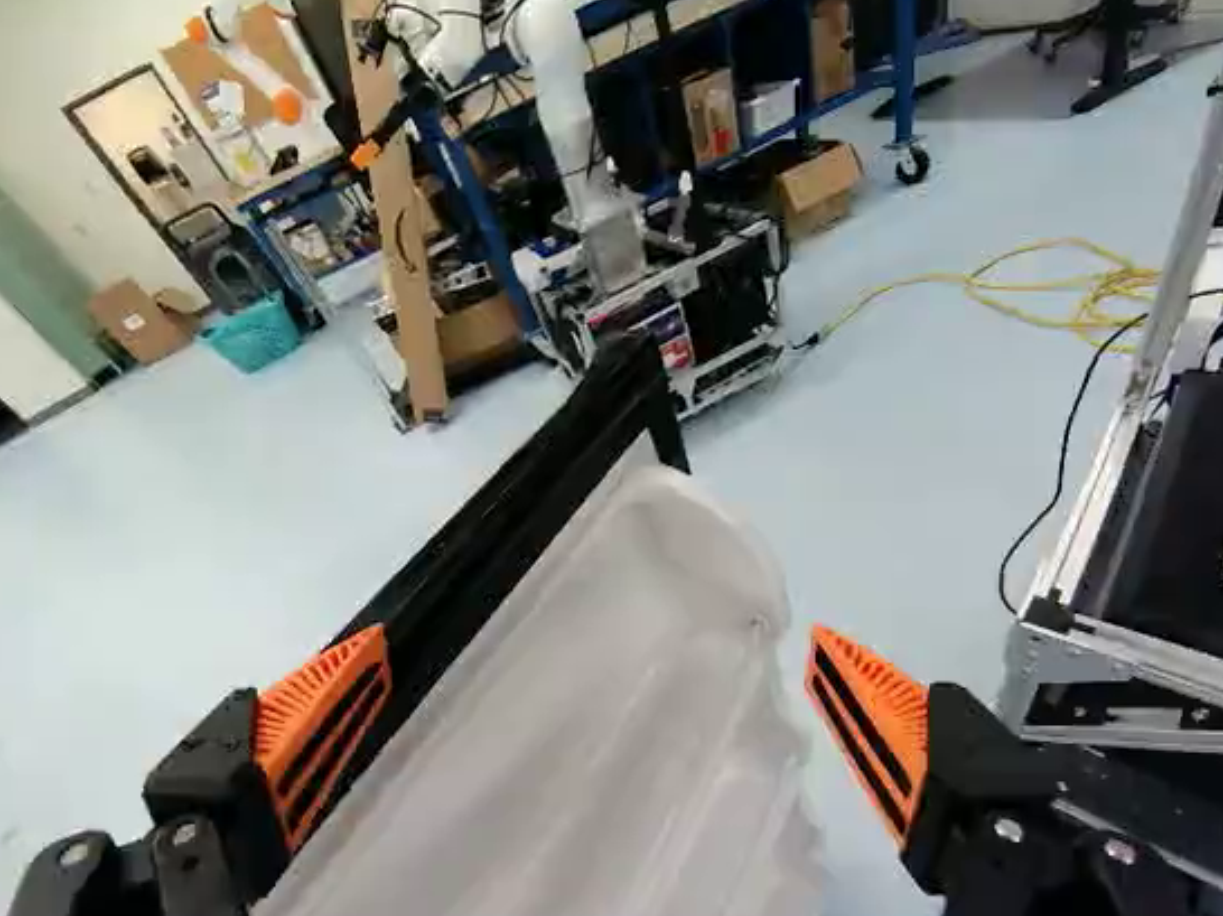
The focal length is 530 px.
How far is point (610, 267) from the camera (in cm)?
143.4
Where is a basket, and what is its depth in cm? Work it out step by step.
Location: (260, 334)
Opposite edges: (221, 354), (289, 319)
Span in pixels = sqrt((289 - 221)**2 + (354 - 319)**2) = 76 px
True span ~ 48.3 cm
Depth = focal length * true span / span in pixels = 530 * 48.3 / 76 = 336.8 cm
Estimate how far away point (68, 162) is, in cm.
483.2
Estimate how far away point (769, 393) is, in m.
1.566
